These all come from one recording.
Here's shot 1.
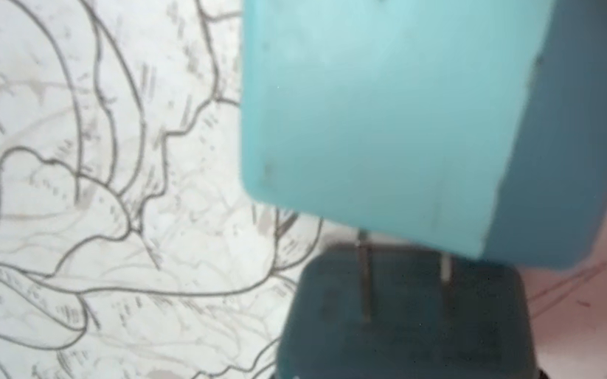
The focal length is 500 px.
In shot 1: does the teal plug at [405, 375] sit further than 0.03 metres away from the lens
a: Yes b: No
a
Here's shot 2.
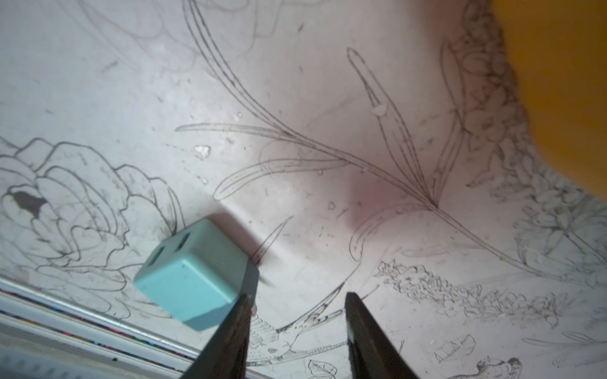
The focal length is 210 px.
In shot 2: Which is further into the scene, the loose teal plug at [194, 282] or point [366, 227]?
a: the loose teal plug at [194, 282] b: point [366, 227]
b
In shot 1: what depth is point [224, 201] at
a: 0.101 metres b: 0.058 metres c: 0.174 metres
a
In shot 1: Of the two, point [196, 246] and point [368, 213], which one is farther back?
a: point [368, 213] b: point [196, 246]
b
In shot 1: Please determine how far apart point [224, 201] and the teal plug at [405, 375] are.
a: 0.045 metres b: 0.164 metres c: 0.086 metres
a
